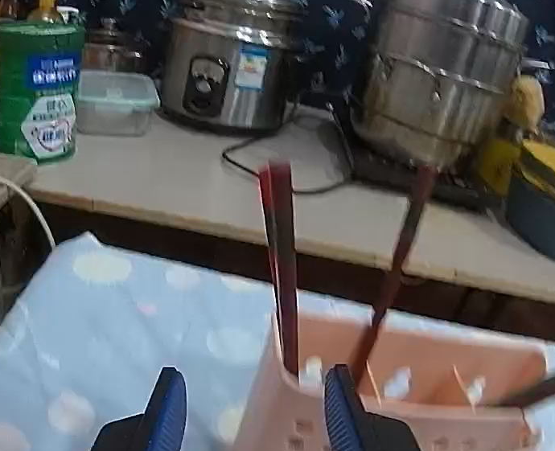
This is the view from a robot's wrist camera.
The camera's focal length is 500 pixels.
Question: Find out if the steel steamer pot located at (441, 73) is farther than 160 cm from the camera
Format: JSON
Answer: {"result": false}

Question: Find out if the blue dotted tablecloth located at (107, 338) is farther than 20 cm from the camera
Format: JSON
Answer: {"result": true}

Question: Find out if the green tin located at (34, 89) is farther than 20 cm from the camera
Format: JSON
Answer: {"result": true}

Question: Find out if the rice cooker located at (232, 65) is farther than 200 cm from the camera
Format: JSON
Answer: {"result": false}

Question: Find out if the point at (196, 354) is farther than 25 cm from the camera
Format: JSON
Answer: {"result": true}

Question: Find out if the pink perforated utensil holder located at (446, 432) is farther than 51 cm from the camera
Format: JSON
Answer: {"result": false}

